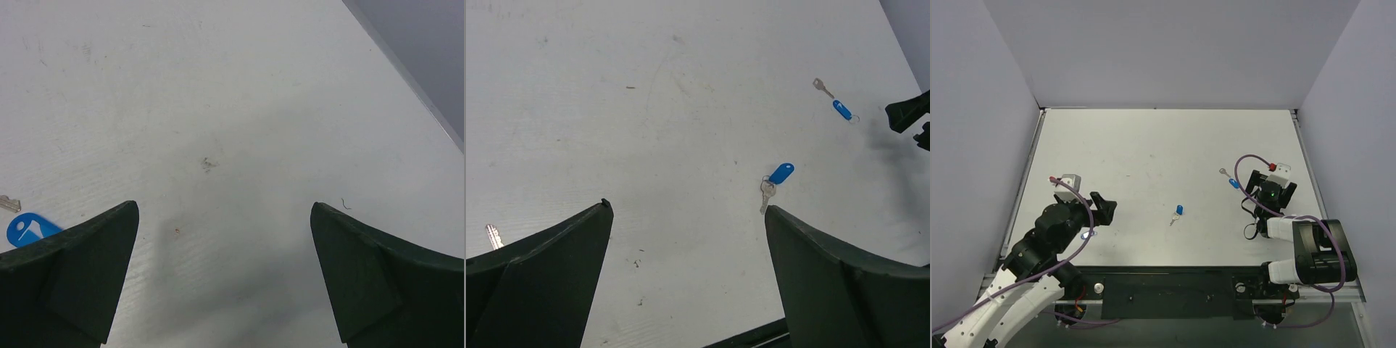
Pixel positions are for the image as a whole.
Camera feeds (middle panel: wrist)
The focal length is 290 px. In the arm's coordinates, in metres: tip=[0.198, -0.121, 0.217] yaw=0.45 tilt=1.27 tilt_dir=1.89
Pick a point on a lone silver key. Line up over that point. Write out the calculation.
Lone silver key: pixel (493, 235)
Where the gripper would land: (626, 250)
Gap right in the picture ≈ -0.137 m
Gap up in the picture ≈ 0.006 m
Picture right, in the arm's axes = (cos(yaw), sin(yaw)) = (cos(0.45), sin(0.45)) = (0.900, 0.435)
Picture up, in the arm's axes = (-sin(yaw), cos(yaw)) = (-0.435, 0.900)
Move = gap right × picture right + gap up × picture up = -0.137 × (0.900, 0.435) + 0.006 × (-0.435, 0.900) = (-0.126, -0.054) m
Goal = tip + move = (0.198, -0.121) + (-0.126, -0.054) = (0.072, -0.175) m
Distance to move = √((-0.126)² + (-0.054)²) = 0.137 m
Already lined up (within 0.02 m)? 0.137 ≥ 0.02, so no
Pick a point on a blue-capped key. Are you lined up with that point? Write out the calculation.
Blue-capped key: pixel (782, 172)
Where the gripper would land: (626, 250)
Gap right in the picture ≈ 0.203 m
Gap up in the picture ≈ 0.115 m
Picture right, in the arm's axes = (cos(yaw), sin(yaw)) = (cos(0.45), sin(0.45)) = (0.900, 0.435)
Picture up, in the arm's axes = (-sin(yaw), cos(yaw)) = (-0.435, 0.900)
Move = gap right × picture right + gap up × picture up = 0.203 × (0.900, 0.435) + 0.115 × (-0.435, 0.900) = (0.133, 0.192) m
Goal = tip + move = (0.198, -0.121) + (0.133, 0.192) = (0.331, 0.071) m
Distance to move = √(0.133² + 0.192²) = 0.234 m
Lined up (within 0.02 m)? 0.234 ≥ 0.02, so no
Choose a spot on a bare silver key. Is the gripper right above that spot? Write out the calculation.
Bare silver key: pixel (765, 199)
Where the gripper would land: (626, 250)
Gap right in the picture ≈ 0.193 m
Gap up in the picture ≈ 0.082 m
Picture right, in the arm's axes = (cos(yaw), sin(yaw)) = (cos(0.45), sin(0.45)) = (0.900, 0.435)
Picture up, in the arm's axes = (-sin(yaw), cos(yaw)) = (-0.435, 0.900)
Move = gap right × picture right + gap up × picture up = 0.193 × (0.900, 0.435) + 0.082 × (-0.435, 0.900) = (0.138, 0.158) m
Goal = tip + move = (0.198, -0.121) + (0.138, 0.158) = (0.336, 0.037) m
Distance to move = √(0.138² + 0.158²) = 0.210 m
Lined up (within 0.02 m)? 0.210 ≥ 0.02, so no
